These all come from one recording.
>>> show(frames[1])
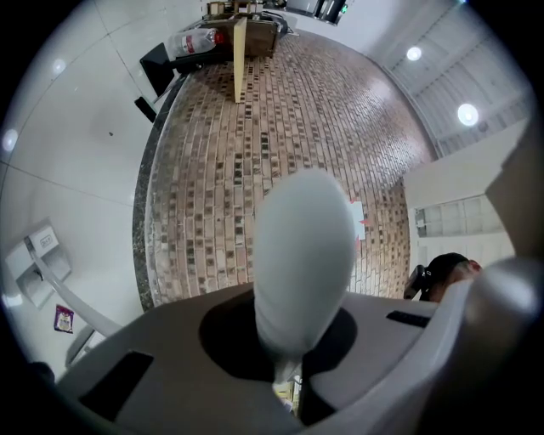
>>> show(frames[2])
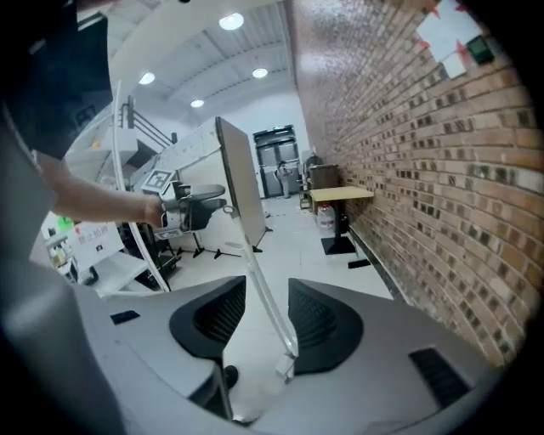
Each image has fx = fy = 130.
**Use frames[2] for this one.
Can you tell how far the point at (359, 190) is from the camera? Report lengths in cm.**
Roughly 128.6 cm.

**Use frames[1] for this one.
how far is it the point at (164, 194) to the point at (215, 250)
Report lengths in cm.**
That's roughly 51.0 cm.

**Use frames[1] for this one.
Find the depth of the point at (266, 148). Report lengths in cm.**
Estimated at 84.0 cm.

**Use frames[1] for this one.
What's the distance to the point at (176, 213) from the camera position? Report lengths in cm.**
68.6 cm, roughly.

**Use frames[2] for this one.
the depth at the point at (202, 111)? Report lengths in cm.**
About 528.1 cm.

